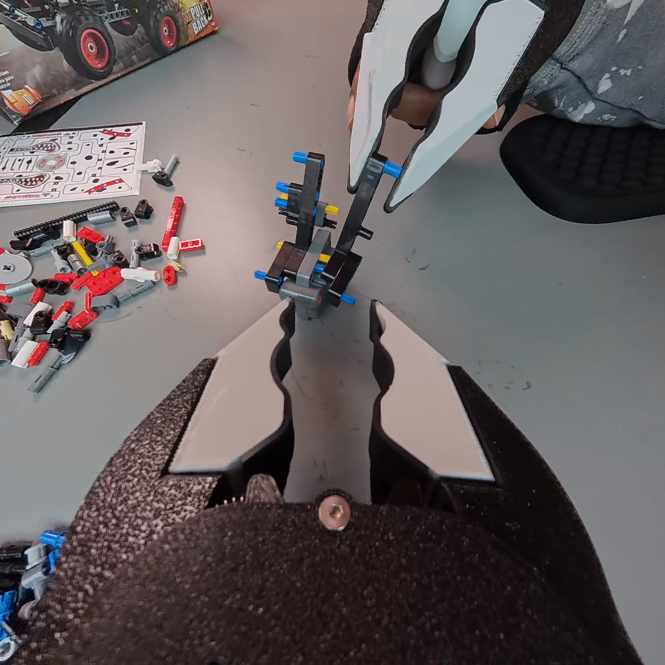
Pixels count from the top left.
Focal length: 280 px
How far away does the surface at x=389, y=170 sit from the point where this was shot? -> Maybe 13.3 cm.
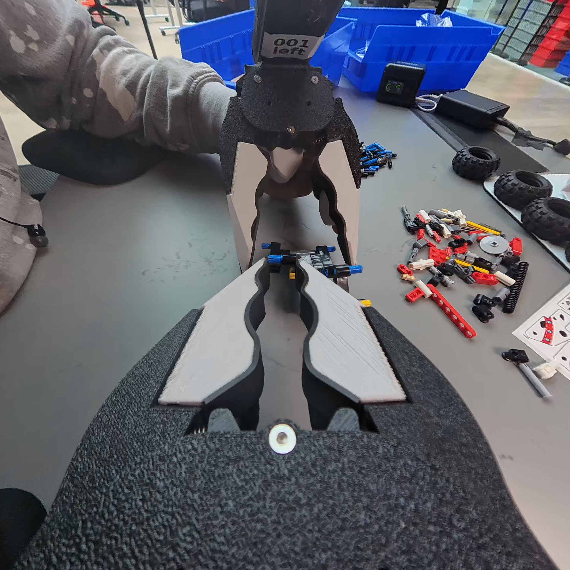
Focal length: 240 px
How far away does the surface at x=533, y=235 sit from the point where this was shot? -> Maybe 27.4 cm.
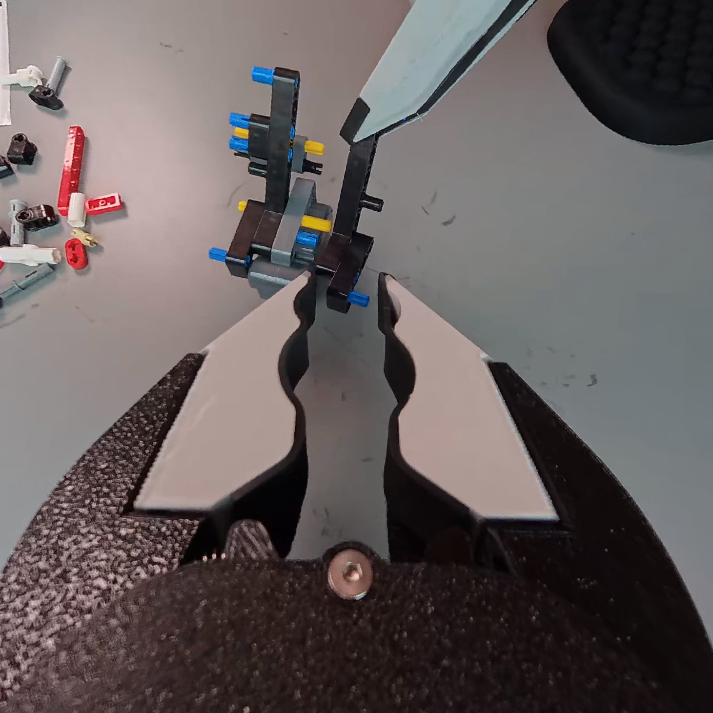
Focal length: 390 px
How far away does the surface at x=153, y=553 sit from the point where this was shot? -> Maybe 6.0 cm.
